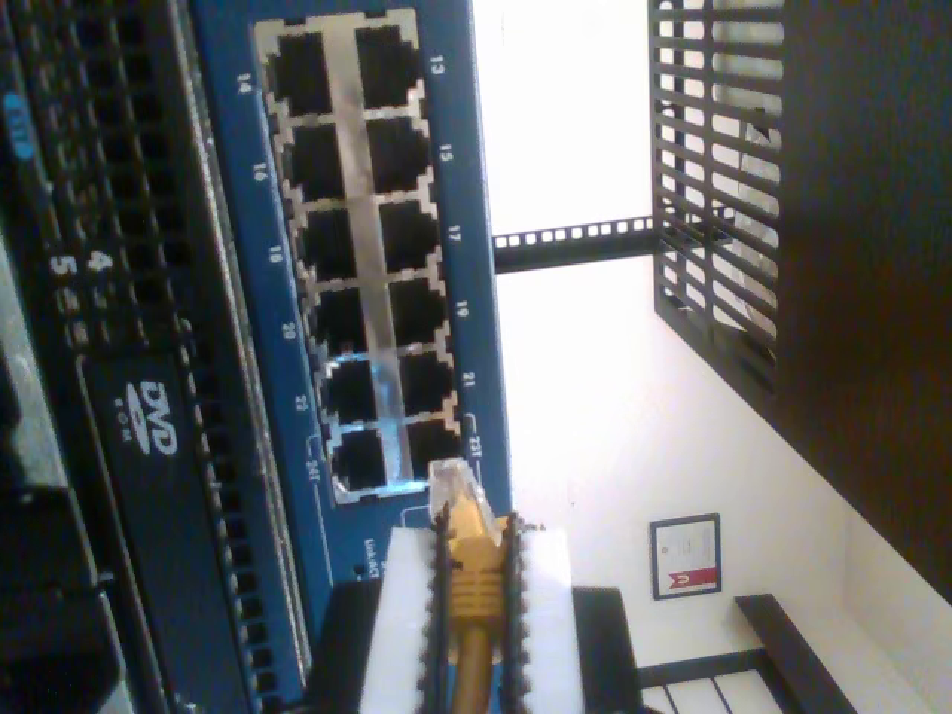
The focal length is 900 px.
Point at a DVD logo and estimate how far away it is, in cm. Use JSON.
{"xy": [153, 424], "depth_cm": 15.3}
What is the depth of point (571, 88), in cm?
158.7
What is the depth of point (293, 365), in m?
0.16
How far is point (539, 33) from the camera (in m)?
1.55
